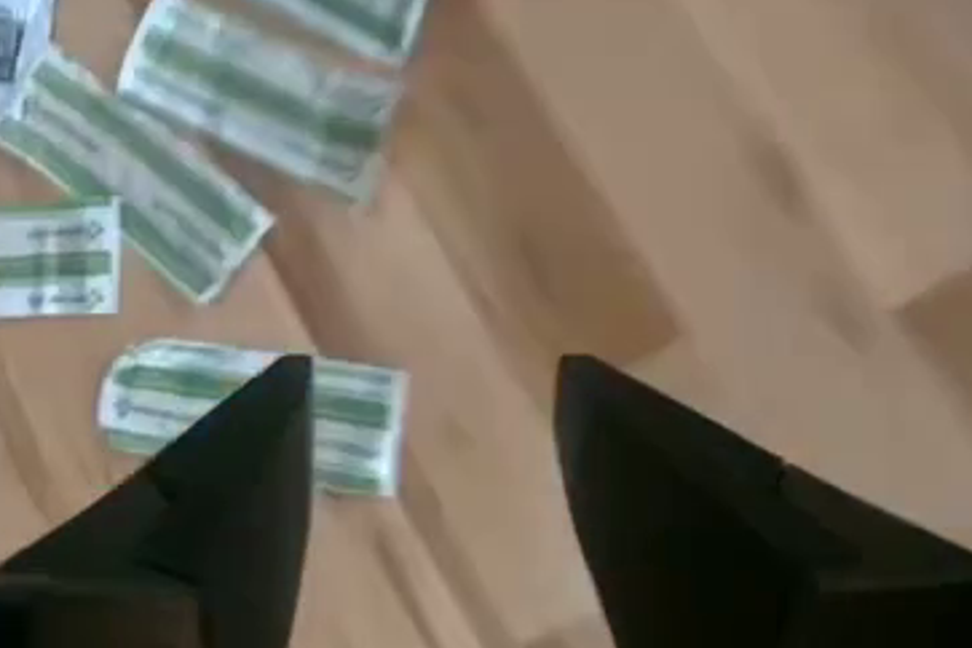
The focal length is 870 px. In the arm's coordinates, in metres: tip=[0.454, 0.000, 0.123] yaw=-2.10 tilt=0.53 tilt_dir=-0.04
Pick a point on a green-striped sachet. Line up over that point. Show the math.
Green-striped sachet: at (357, 429)
Spot straight below the gripper: (530, 353)
Error right in the image ~ -0.047 m
Error up in the image ~ -0.021 m
Image right, in the arm's axes = (cos(yaw), sin(yaw)) = (cos(-2.10), sin(-2.10)) = (-0.505, -0.863)
Image up, in the arm's axes = (-sin(yaw), cos(yaw)) = (0.863, -0.505)
Move = error right * image right + error up * image up = -0.047 * (-0.505, -0.863) + (-0.021) * (0.863, -0.505) = (0.006, 0.051) m
Goal = tip + move = (0.454, 0.000) + (0.006, 0.051) = (0.460, 0.051) m
Length of the move = sqrt(0.006**2 + 0.051**2) = 0.051 m
Already lined up (within 0.02 m)? 0.051 >= 0.02, so no
